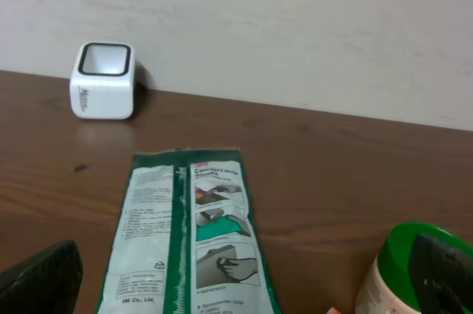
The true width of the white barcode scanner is 9.0 cm.
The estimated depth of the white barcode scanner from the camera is 47.3 cm.
